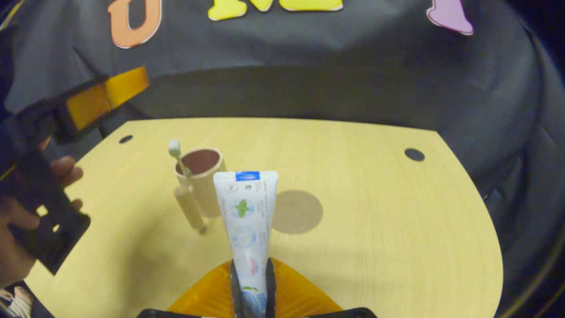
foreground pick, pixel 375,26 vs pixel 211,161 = Pixel 211,161
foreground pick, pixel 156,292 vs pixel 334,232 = Pixel 156,292
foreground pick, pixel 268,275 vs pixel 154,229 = Pixel 268,275
